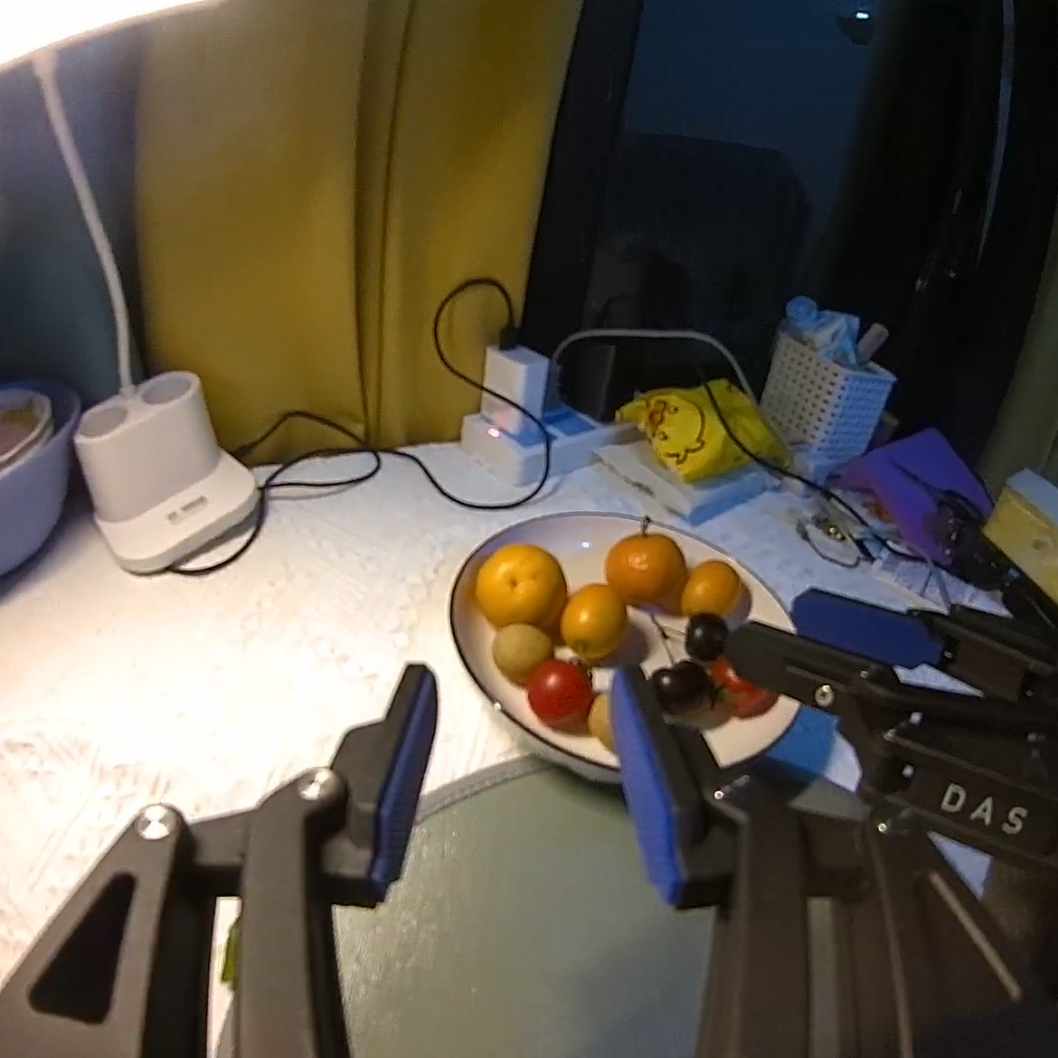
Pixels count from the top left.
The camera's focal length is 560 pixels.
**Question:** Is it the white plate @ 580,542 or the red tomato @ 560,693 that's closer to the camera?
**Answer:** red tomato

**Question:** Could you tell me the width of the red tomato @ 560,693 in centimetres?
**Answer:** 2.6

